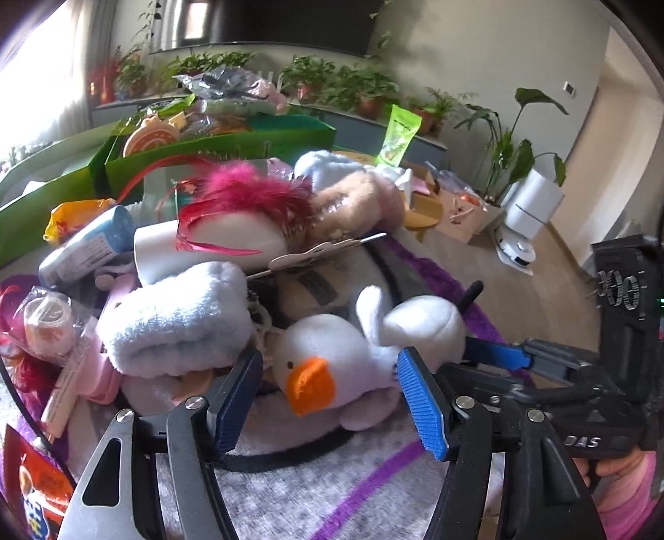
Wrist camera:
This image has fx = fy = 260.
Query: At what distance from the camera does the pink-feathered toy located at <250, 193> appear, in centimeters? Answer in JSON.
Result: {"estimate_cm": 15.5}
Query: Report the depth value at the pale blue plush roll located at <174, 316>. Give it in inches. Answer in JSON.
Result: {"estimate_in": 3.7}
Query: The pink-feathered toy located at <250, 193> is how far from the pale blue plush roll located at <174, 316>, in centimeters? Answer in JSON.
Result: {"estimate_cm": 9.2}
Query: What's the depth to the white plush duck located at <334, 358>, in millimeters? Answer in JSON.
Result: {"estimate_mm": 115}
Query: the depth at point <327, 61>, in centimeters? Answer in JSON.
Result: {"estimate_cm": 114.7}
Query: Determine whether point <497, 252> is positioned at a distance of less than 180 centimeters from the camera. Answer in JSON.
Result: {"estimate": true}
